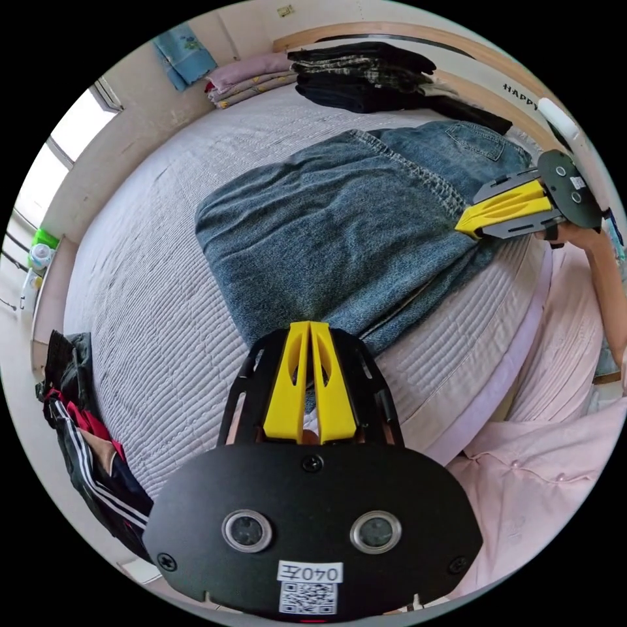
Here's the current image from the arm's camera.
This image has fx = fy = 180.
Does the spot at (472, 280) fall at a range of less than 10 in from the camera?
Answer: Yes.
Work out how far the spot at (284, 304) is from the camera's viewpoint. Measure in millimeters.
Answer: About 169 mm.
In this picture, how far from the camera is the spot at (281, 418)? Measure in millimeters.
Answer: About 65 mm.
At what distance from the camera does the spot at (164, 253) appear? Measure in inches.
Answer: About 9.9 in.
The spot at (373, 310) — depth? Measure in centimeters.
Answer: About 15.4 cm.
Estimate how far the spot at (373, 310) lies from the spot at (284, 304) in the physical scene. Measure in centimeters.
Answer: About 8.0 cm.
